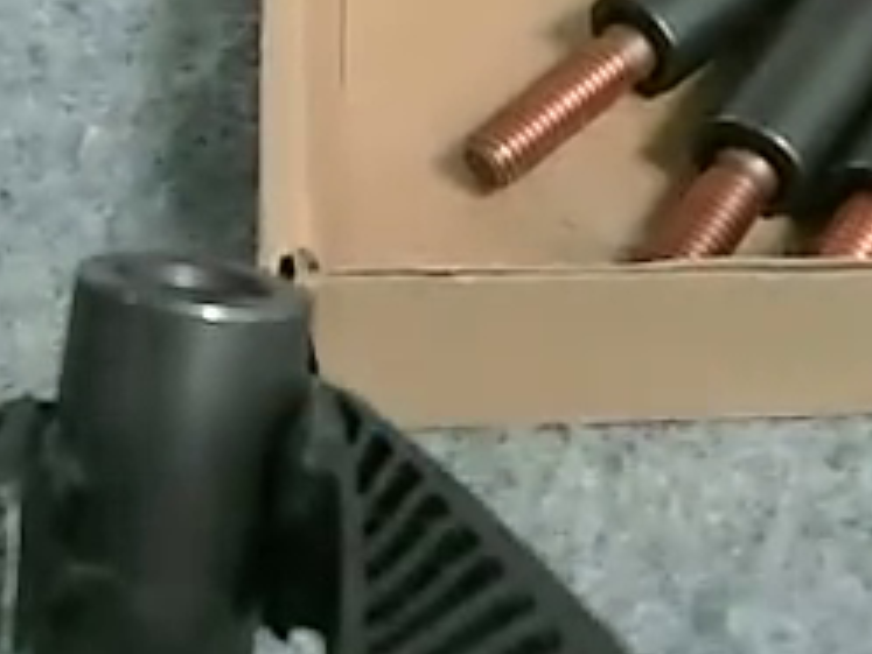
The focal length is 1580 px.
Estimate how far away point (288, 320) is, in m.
0.12
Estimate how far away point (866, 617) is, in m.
0.19
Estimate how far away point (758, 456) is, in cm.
20.3
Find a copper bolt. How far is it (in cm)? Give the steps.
Position in the image: (597, 75)
Opposite edges: (473, 169), (643, 40)
Apparent span = sqrt((643 - 473)^2 + (169 - 40)^2) = 213 px
Physical span: about 3.2 cm
Depth = focal length * physical span / apparent span = 1580 * 3.2 / 213 = 23.7 cm
